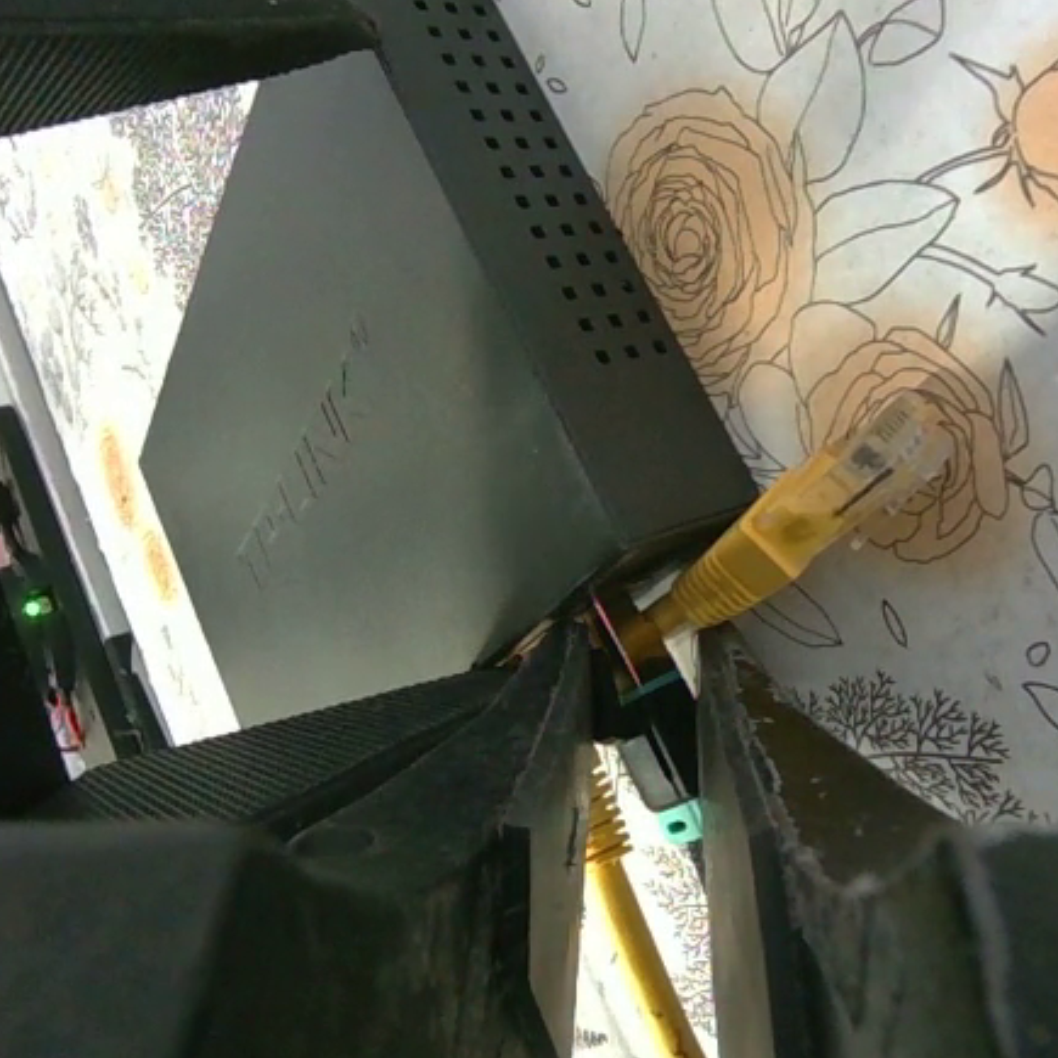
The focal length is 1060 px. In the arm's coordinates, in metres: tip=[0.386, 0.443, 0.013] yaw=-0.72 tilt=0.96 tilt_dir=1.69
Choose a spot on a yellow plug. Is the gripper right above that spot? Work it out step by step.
Yellow plug: pixel (854, 480)
Going straight down, the gripper lands at: (648, 639)
Error right in the picture ~ 0.036 m
Error up in the picture ~ 0.032 m
Picture right, in the arm's axes = (cos(yaw), sin(yaw)) = (cos(-0.72), sin(-0.72)) = (0.752, -0.659)
Picture up, in the arm's axes = (-sin(yaw), cos(yaw)) = (0.659, 0.752)
Move = error right * picture right + error up * picture up = 0.036 * (0.752, -0.659) + 0.032 * (0.659, 0.752) = (0.048, 0.000) m
New position = tip + move = (0.386, 0.443) + (0.048, 0.000) = (0.434, 0.443) m
Distance to move = sqrt(0.048**2 + 0.000**2) = 0.048 m
Lined up (within 0.02 m)? 0.048 >= 0.02, so no
